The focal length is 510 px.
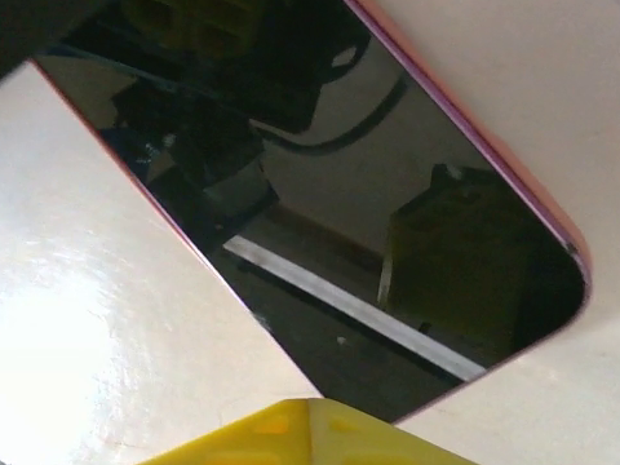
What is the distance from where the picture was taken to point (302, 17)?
11.6 cm

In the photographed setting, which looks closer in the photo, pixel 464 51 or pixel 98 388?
pixel 464 51

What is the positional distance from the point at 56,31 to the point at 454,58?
0.08 metres

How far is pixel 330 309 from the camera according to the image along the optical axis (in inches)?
5.40

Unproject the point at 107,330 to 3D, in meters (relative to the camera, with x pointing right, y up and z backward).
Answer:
(-0.072, -0.035, -0.178)

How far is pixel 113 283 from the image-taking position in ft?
0.56

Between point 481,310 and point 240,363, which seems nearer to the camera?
point 481,310

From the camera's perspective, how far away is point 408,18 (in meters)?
0.11

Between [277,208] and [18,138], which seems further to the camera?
[18,138]

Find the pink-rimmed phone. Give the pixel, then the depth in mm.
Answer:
(345, 231), 127 mm

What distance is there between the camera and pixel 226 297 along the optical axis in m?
0.15

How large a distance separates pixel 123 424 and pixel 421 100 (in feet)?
0.53

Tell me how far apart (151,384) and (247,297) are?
0.06 metres

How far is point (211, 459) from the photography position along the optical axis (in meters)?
0.07

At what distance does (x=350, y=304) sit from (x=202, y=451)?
6.9cm

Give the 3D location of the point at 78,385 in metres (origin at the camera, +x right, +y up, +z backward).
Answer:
(-0.090, -0.060, -0.194)

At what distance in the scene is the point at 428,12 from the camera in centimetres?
11.0

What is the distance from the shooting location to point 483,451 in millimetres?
139
